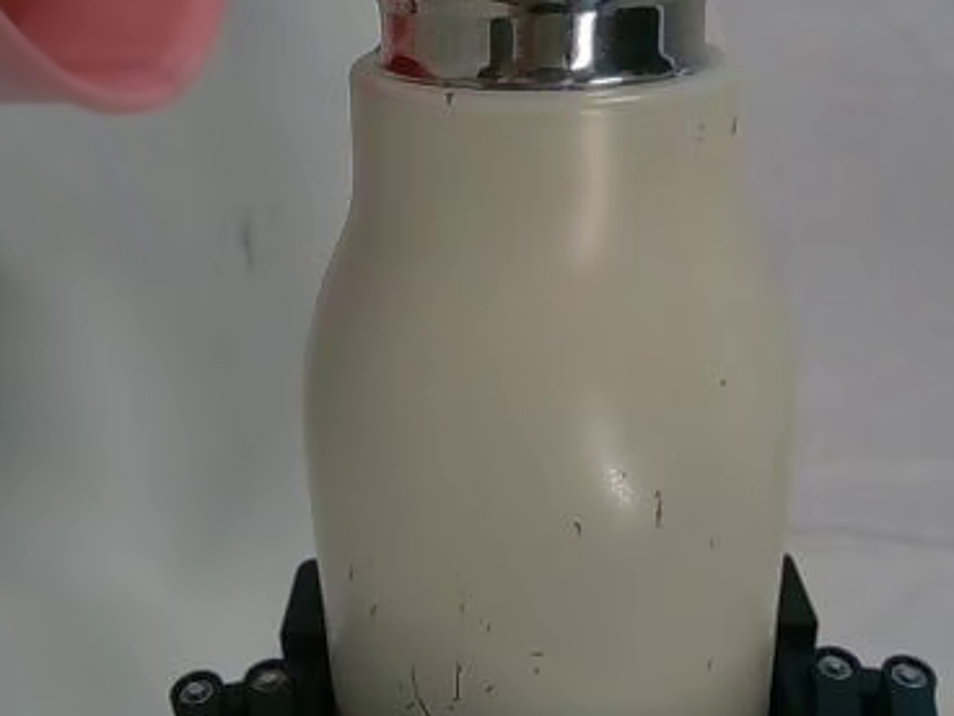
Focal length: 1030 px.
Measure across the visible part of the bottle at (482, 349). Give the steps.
Physical size: about 6.0 cm
Edge pixels: (311, 352), (785, 346)
Size in pixels = sqrt((785 - 311)^2 + (352 - 346)^2) = 474 px
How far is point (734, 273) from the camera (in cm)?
12.3
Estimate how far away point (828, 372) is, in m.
0.491
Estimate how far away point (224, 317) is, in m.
0.305
